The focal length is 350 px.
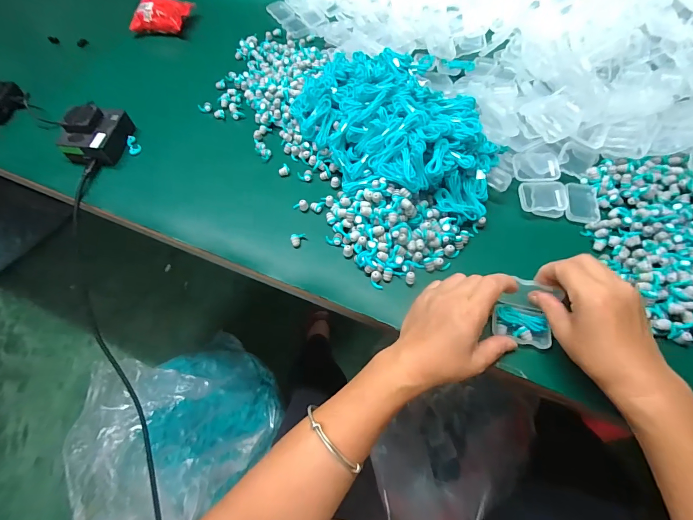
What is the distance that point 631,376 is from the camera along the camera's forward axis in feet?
0.919

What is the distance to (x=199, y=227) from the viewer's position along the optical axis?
1.425 ft

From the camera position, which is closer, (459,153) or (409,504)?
(459,153)

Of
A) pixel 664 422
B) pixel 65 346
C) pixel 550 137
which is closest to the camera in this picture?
pixel 664 422

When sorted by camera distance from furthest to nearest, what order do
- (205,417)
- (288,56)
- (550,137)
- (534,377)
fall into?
(205,417)
(288,56)
(550,137)
(534,377)

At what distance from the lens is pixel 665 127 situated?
1.505 ft

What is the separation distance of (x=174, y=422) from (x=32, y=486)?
1.636ft

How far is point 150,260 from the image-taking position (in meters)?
1.195

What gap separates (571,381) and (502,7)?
62.1cm

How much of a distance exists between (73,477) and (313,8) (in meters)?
0.892

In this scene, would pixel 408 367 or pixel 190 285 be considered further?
pixel 190 285

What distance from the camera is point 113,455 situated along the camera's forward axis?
1.789 ft

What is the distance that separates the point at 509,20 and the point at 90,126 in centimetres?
68.7

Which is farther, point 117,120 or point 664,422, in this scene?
point 117,120

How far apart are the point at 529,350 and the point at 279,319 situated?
0.826 metres

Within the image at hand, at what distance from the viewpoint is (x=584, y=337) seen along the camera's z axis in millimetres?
300

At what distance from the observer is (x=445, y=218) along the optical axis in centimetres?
40.9

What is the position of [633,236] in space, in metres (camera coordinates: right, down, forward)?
(0.328, -0.028, 0.419)

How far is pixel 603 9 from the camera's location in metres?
0.558

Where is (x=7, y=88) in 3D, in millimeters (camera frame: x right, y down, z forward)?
(-548, -278, 537)

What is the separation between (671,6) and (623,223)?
38.5cm

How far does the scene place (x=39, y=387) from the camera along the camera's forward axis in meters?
0.999

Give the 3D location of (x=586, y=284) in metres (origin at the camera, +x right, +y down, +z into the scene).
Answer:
(0.196, 0.019, 0.298)
